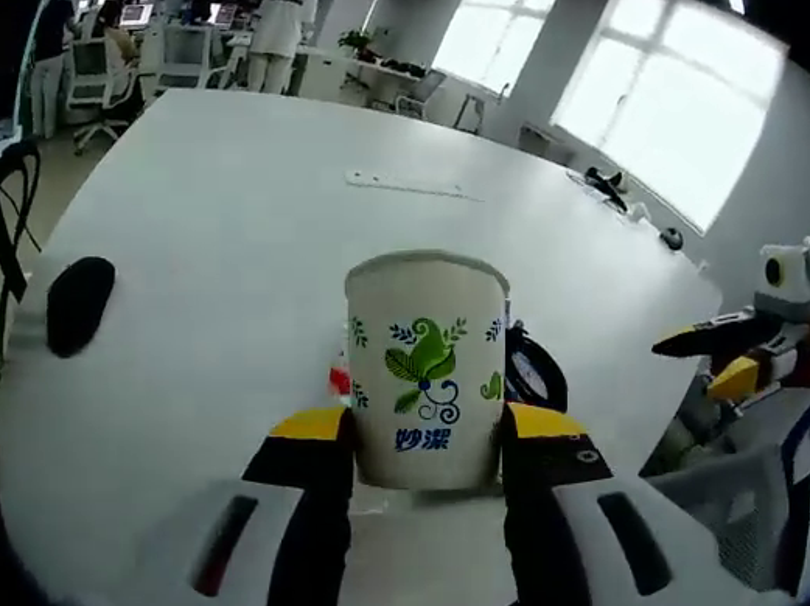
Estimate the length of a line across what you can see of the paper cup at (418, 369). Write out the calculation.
Physical size ≈ 5.2 cm
Edge pixels: (350, 369), (504, 369)
Apparent size = 504 − 350 = 154 px
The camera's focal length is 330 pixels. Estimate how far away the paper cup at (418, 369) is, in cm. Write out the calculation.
Depth = focal length × physical size / apparent size = 330 × 5.2 / 154 = 11.1 cm
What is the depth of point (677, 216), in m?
1.910
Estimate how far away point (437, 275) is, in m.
0.105
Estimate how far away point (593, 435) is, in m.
0.283
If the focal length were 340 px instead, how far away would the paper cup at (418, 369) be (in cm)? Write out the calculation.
Depth = focal length × physical size / apparent size = 340 × 5.2 / 154 = 11.5 cm
